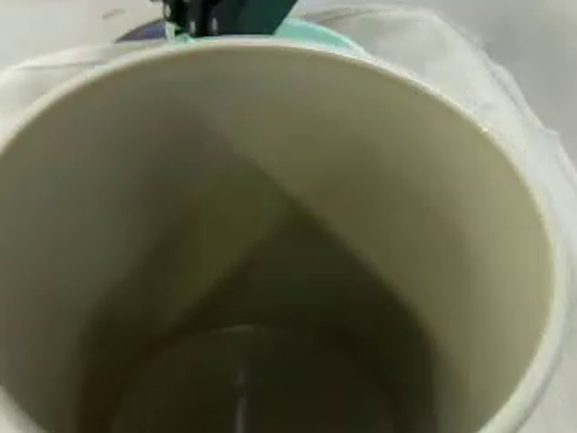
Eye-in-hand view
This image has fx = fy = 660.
Point 559,375 is at a depth of 24.4 cm.
The distance from point 426,151 to point 28,213 is 7.3 cm.
Of the tan cup near 257,332 and point 426,151, the one with the larger depth is the tan cup near 257,332.
The camera sees point 126,108 at a depth of 12.0 cm.
